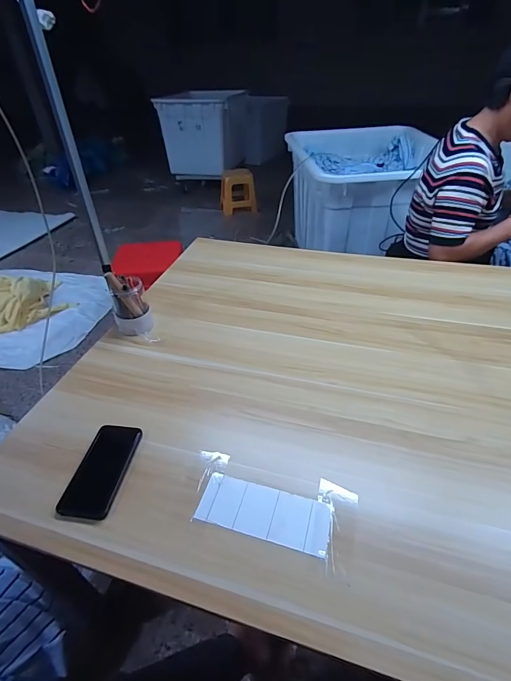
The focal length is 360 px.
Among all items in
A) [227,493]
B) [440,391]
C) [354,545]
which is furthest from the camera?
[440,391]

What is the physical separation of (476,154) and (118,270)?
4.393 feet

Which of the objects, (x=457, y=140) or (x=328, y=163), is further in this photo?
(x=328, y=163)

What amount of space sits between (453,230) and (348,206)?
1.814 ft

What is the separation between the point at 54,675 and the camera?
787 mm

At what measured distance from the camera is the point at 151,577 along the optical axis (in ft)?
1.518

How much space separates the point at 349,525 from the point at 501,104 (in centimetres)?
109.0

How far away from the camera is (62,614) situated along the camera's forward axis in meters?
0.851

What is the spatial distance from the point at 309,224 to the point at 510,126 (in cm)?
98.4

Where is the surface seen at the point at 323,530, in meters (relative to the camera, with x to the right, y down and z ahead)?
(0.093, 0.264, 0.497)

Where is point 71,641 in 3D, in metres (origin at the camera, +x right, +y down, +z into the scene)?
(-0.443, 0.727, 0.852)

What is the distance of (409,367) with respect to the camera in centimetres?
75.6

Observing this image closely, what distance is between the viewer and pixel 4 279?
2.013m

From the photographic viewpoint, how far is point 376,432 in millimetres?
624

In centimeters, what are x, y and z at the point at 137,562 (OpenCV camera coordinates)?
(-15.7, 29.5, 47.2)

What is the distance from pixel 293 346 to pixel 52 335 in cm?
151.3

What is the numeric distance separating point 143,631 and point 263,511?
2.485ft

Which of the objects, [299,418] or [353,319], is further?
[353,319]

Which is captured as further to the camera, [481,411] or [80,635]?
[80,635]

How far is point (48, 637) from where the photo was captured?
80.9 cm

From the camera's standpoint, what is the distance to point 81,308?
6.894 feet

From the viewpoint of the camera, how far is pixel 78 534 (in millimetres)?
497

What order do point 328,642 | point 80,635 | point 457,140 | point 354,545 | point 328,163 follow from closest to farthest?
point 328,642 → point 354,545 → point 80,635 → point 457,140 → point 328,163
